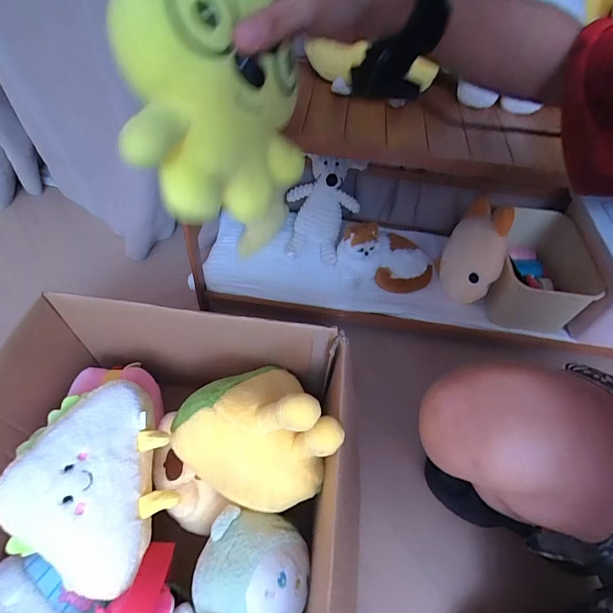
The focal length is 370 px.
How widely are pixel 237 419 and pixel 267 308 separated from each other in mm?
364

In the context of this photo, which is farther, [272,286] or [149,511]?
[272,286]

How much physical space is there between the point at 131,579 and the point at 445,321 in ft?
2.191

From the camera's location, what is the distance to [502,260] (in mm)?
696

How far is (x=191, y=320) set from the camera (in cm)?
50.2

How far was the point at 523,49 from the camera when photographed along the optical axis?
0.356m

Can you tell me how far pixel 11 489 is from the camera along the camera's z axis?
38.4cm

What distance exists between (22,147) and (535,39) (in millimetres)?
1024

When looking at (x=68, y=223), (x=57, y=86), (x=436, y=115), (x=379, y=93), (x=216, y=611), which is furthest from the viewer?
(x=68, y=223)

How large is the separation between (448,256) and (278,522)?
0.619m

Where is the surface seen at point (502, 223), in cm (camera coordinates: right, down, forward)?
(36.4, -15.4, 68.3)

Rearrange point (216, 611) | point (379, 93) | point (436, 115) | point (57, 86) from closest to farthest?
point (379, 93), point (216, 611), point (436, 115), point (57, 86)

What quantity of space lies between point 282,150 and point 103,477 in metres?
0.382

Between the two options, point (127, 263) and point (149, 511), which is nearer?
point (149, 511)

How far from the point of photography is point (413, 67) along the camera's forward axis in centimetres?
34.1

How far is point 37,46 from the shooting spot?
0.621 m

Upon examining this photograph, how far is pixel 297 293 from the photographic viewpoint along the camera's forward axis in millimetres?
784

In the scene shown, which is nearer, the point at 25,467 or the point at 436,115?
the point at 25,467

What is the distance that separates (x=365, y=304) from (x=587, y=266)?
0.530 metres

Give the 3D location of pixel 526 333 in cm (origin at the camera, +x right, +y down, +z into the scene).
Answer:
(45.7, 5.6, 76.5)

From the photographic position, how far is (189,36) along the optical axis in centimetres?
21.9

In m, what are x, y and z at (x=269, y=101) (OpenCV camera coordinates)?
(-0.028, -0.154, 0.276)

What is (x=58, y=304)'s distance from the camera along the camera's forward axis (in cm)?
50.2
